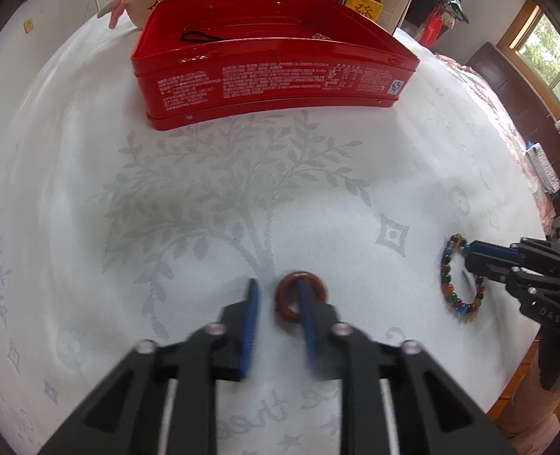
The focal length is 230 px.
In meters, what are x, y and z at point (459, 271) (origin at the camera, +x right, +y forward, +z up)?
(0.150, 0.146, -0.035)

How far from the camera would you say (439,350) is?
12.1cm

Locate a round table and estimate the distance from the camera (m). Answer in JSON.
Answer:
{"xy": [90, 217], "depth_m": 0.122}

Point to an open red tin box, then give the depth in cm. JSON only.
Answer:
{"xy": [273, 74], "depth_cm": 14.1}

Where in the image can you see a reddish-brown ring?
(301, 296)

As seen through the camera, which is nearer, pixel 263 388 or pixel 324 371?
pixel 324 371

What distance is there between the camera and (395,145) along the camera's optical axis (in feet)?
0.600

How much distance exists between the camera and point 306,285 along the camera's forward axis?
4.65 inches

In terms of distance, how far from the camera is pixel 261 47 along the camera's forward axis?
0.382 feet

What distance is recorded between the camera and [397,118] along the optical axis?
7.90 inches

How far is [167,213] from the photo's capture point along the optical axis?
0.433 feet

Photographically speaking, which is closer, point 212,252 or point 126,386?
point 126,386

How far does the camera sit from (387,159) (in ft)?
0.571

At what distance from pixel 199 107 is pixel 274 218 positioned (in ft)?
0.335

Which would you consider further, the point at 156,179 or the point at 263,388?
the point at 156,179

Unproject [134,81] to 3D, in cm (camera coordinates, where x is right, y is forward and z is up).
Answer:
(-15.8, 17.6, 16.1)

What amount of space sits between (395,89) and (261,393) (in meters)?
0.276

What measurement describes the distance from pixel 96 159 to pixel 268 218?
152mm

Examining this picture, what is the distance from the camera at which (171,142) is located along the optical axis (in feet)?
0.496

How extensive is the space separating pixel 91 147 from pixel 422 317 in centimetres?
29.8
